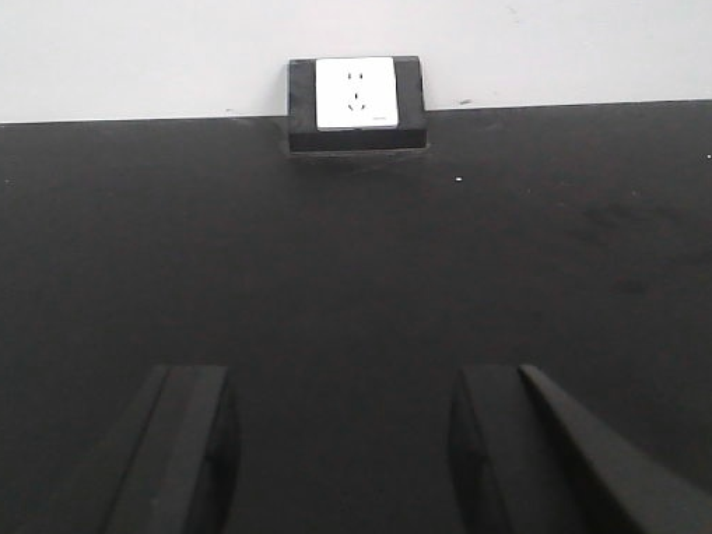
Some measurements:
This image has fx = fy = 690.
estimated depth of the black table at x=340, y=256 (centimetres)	59
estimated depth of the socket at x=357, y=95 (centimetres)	73
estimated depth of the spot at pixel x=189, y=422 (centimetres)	10
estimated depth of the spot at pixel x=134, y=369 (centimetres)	49
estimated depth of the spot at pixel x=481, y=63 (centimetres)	77
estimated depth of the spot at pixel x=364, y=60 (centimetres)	74
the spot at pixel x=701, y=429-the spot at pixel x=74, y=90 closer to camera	spot at pixel x=701, y=429
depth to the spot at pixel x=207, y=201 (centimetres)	66
